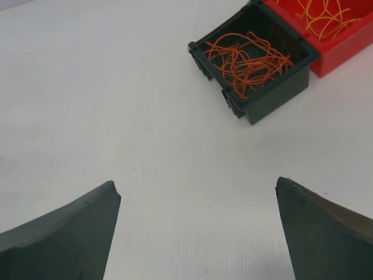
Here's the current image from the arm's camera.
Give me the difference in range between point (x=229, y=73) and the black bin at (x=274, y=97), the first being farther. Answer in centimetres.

around 6.1 centimeters

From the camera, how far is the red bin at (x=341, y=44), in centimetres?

around 36.4 centimeters

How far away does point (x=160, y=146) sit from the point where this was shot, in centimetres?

around 47.0 centimeters

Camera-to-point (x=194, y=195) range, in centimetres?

around 41.9 centimeters

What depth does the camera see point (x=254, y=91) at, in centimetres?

around 42.6 centimeters

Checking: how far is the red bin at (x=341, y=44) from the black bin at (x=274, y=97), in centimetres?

around 10.5 centimeters

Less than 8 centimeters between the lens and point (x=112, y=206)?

no

